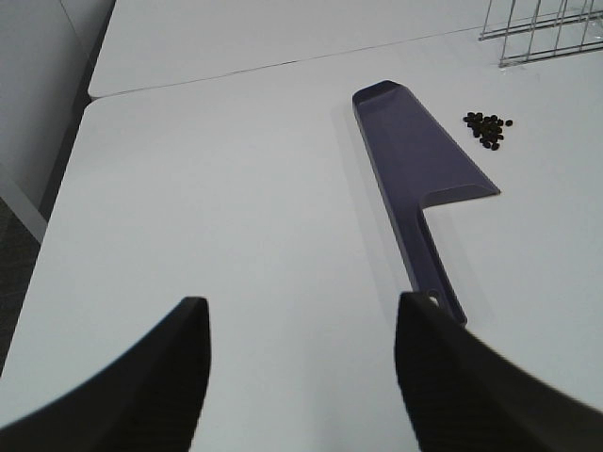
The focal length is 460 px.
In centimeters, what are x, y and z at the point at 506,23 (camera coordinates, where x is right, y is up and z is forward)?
(30.7, 27.2, 69.9)

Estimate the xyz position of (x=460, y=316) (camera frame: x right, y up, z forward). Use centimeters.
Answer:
(13.3, -9.2, 38.7)

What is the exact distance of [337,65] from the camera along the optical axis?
675 mm

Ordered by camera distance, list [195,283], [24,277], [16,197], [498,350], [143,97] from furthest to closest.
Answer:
[24,277]
[143,97]
[16,197]
[195,283]
[498,350]

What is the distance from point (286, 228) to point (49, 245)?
258 mm

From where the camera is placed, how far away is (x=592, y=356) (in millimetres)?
361

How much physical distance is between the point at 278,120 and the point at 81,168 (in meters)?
0.254

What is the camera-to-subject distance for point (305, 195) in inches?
20.08

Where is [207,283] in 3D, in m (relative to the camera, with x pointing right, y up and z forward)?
(-0.089, -0.075, 0.448)

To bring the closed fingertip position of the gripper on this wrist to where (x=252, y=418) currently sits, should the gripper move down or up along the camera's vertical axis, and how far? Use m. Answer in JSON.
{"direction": "down", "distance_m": 0.132}

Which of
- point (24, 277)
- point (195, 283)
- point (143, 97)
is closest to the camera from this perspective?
point (195, 283)

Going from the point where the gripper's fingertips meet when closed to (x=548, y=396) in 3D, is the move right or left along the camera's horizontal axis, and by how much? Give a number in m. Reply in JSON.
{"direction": "right", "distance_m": 0.039}

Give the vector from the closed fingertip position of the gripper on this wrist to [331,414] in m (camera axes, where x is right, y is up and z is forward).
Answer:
(0.024, -0.127, 0.233)

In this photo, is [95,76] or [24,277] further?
[24,277]

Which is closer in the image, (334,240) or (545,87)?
(334,240)

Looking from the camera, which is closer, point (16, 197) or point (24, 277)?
point (16, 197)

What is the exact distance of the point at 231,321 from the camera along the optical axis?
417 millimetres

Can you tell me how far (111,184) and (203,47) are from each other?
30.9 centimetres

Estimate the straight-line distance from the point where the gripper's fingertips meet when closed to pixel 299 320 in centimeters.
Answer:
29.7

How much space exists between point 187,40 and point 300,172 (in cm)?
38.3

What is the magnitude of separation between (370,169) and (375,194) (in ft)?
0.132

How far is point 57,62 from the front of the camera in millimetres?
727

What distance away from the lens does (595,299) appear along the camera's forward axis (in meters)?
0.391

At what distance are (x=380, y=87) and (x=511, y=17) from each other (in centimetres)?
26.0

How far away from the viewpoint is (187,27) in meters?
0.804

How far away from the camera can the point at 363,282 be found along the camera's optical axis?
0.428 metres

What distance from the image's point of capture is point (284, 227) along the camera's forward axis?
0.483 m
